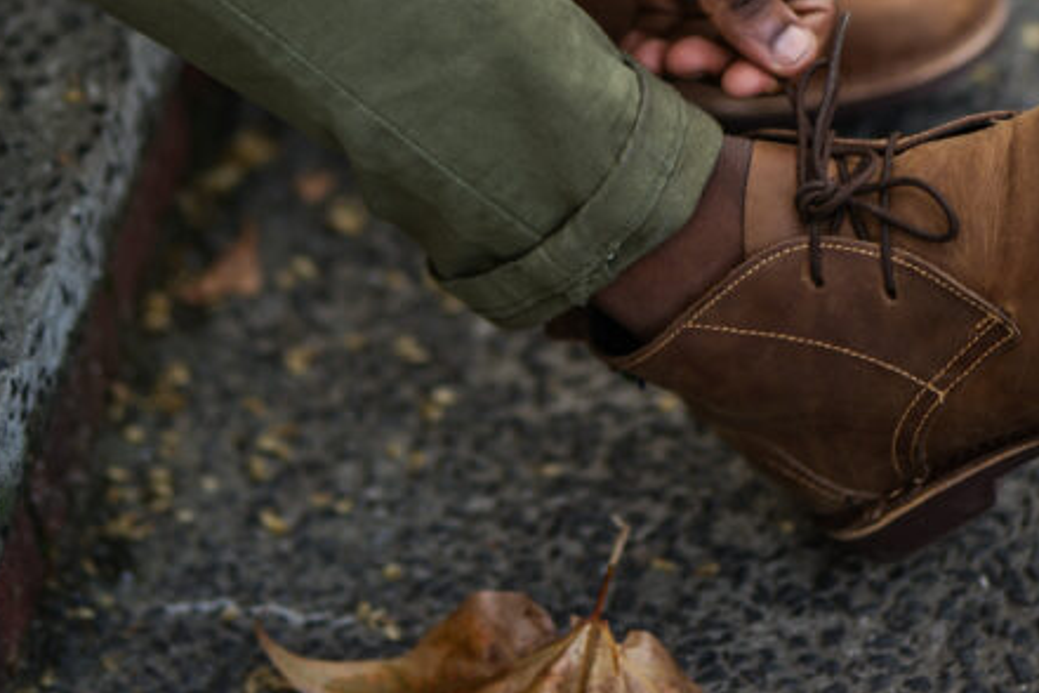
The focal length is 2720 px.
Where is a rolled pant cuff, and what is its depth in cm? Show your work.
Pixel: (609, 215)
Edges: (495, 324), (710, 119)
Span in the image = √((710 - 495)² + (324 - 119)²) = 297 px
Physical span ≈ 11.9 cm
Distance from the camera = focal length × physical span / span in the image = 2720 × 11.9 / 297 = 109.0 cm
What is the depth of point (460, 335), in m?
1.328
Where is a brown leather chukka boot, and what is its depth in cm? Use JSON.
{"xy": [983, 279], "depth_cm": 111.0}
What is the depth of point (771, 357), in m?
1.126
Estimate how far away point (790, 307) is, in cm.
111.8
